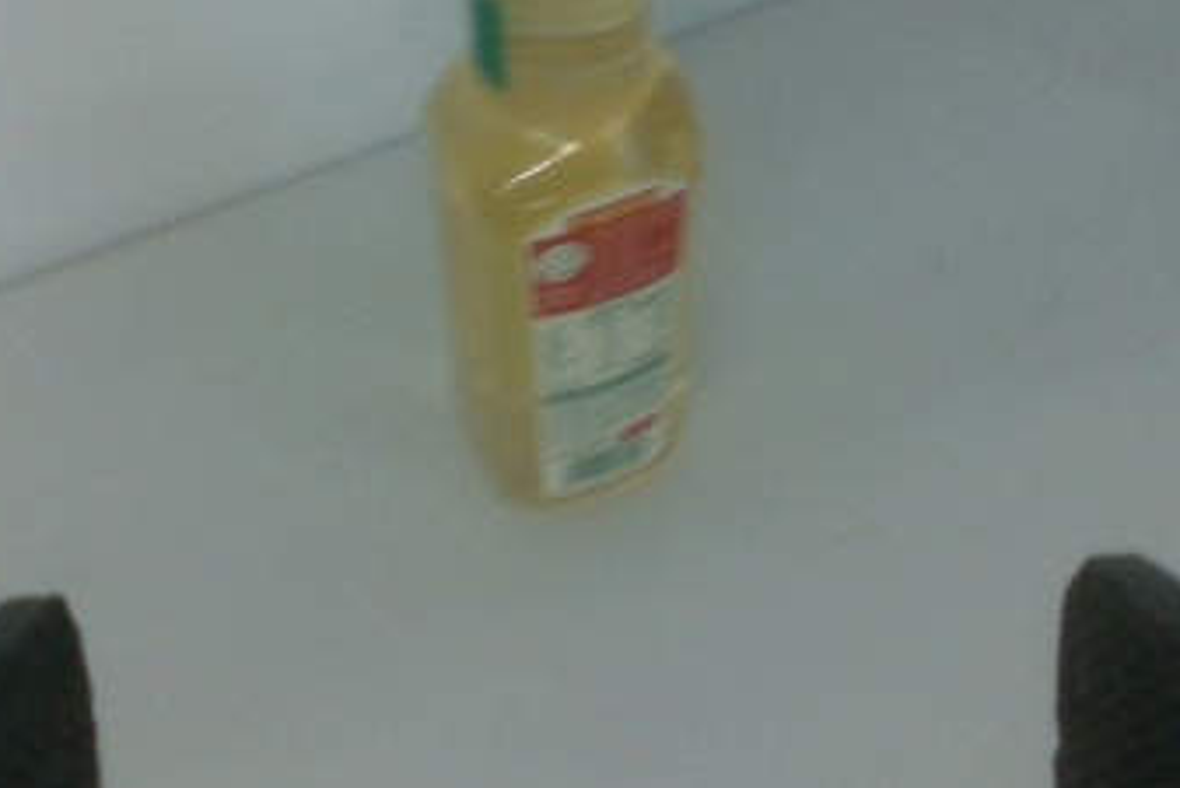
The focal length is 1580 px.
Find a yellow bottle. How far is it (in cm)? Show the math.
Pixel: (565, 201)
Endpoints: (436, 155), (693, 127)
Apparent span = sqrt((693 - 436)^2 + (155 - 127)^2) = 259 px
Physical span: about 6.1 cm
Distance = focal length * physical span / apparent span = 1580 * 6.1 / 259 = 37.2 cm
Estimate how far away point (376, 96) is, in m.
0.562
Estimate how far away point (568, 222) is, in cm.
36.9
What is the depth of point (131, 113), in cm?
51.9
